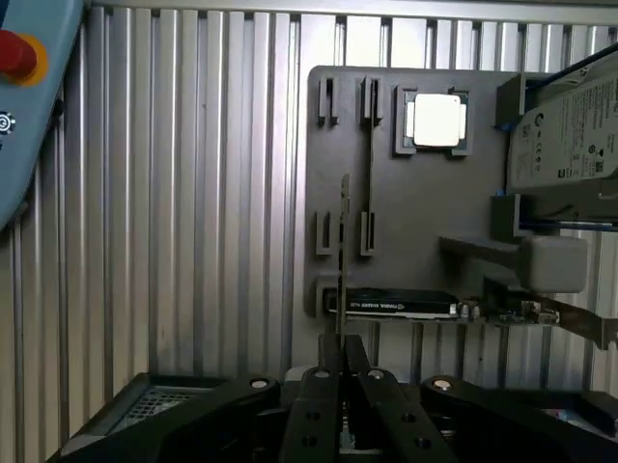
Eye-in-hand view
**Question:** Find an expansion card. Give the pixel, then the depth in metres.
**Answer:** (396, 304), 0.26 metres

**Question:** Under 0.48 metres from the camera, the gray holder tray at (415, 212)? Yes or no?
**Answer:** Yes.

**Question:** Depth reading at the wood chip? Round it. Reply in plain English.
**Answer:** I can't see the wood chip here.

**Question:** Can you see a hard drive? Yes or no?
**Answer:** Yes.

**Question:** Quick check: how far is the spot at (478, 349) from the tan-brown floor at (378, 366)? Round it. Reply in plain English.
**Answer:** I don't see any tan-brown floor in this image.

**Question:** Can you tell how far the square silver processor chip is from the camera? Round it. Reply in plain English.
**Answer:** The estimated depth of the square silver processor chip from the camera is 0.31 metres.

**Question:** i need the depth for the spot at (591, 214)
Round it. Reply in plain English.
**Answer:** The spot at (591, 214) lies at roughly 0.23 metres from the camera.

